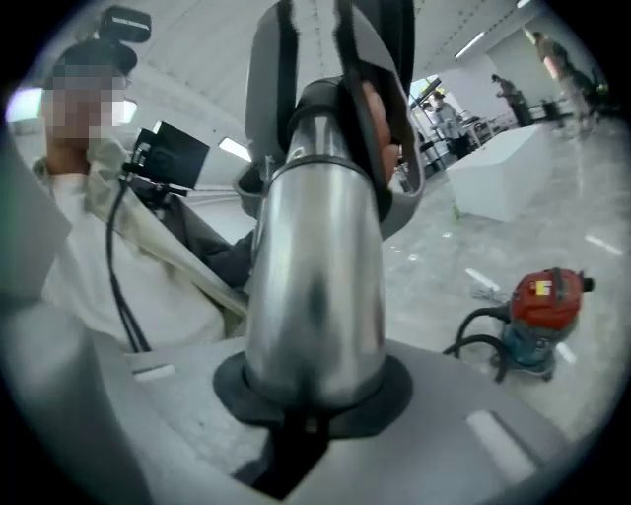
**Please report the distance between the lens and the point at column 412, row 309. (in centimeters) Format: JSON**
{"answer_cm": 100.6}

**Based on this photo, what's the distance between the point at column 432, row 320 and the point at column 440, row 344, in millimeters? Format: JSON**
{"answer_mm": 196}

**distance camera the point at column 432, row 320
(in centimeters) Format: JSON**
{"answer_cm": 82.3}

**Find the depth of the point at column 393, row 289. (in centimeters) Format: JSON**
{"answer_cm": 130.9}

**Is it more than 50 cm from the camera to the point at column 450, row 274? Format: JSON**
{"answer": true}

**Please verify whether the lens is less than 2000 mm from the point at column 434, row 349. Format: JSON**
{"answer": true}

